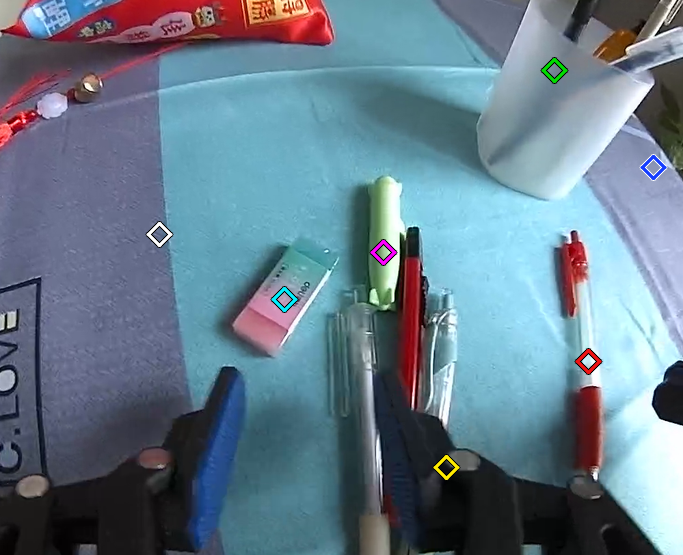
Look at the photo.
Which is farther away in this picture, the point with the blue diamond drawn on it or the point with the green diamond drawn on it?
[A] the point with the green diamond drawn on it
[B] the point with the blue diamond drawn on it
[B] the point with the blue diamond drawn on it
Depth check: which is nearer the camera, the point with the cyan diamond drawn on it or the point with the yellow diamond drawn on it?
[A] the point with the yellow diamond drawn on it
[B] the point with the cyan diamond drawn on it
[A] the point with the yellow diamond drawn on it
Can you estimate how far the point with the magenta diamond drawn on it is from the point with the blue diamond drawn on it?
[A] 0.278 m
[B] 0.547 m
[A] 0.278 m
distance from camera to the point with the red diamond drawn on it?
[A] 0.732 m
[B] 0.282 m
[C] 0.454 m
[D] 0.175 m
[D] 0.175 m
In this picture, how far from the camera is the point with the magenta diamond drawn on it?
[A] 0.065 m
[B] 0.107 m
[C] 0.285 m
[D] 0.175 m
[D] 0.175 m
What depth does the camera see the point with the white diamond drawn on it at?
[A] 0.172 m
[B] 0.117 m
[A] 0.172 m
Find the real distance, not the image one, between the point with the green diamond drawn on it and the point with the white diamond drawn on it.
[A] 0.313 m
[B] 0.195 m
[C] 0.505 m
[B] 0.195 m
